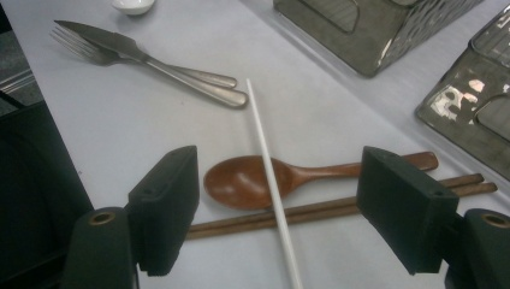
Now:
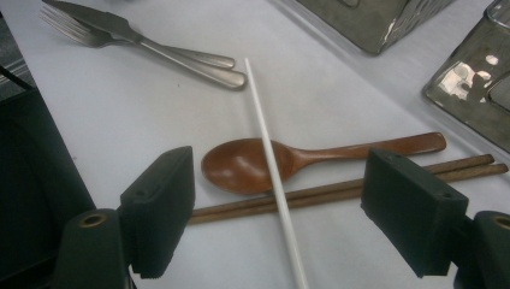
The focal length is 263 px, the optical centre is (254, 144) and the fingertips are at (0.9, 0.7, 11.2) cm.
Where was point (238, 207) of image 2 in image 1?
[239, 222]
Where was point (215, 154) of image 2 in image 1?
[217, 171]
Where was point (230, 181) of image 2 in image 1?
[231, 196]
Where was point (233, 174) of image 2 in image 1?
[235, 189]
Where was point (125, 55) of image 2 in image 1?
[132, 74]
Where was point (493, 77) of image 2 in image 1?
[480, 101]
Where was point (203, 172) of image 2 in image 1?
[206, 188]
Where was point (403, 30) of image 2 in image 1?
[396, 54]
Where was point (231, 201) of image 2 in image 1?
[232, 217]
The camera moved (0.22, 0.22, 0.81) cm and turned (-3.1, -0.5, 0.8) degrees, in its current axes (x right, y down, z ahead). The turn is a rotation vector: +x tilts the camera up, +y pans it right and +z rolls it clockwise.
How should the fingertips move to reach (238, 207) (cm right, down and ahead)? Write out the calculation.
In image 1: (239, 222)
Lens distortion: small
Corrected for the turn = (239, 222) rotated by (3.1, 0.5, -0.8) degrees = (242, 207)
Disparity in x = 242 - 238 = 4 px, too small to triangulate
Estimated depth ≈ 18.3 cm
Right of the camera = (x - centre x) · depth / focal length = (238 - 254) · 18.3 / 263 = -1.1 cm
Down from the camera = (y - centre y) · depth / focal length = (207 - 144) · 18.3 / 263 = 4.4 cm
Offset = (right, down, depth) - fingertips = (-1.1, 4.4, 18.3) - (0.9, 0.7, 11.2) = (-2.0, 3.7, 7.1) cm
If I closed now, would that point be between the fingertips? no
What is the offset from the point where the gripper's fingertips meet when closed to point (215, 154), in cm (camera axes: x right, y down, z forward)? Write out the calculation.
In image 1: (217, 171)
Lens distortion: small
Corrected for the turn = (217, 171) rotated by (3.1, 0.5, -0.8) degrees = (220, 157)
Disparity in x = 220 - 215 = 5 px, too small to triangulate
Estimated depth ≈ 18.5 cm
Right of the camera = (x - centre x) · depth / focal length = (215 - 254) · 18.5 / 263 = -2.7 cm
Down from the camera = (y - centre y) · depth / focal length = (154 - 144) · 18.5 / 263 = 0.7 cm
Offset = (right, down, depth) - fingertips = (-2.7, 0.7, 18.5) - (0.9, 0.7, 11.2) = (-3.6, 0.0, 7.3) cm
If I closed now, would that point be between the fingertips? no
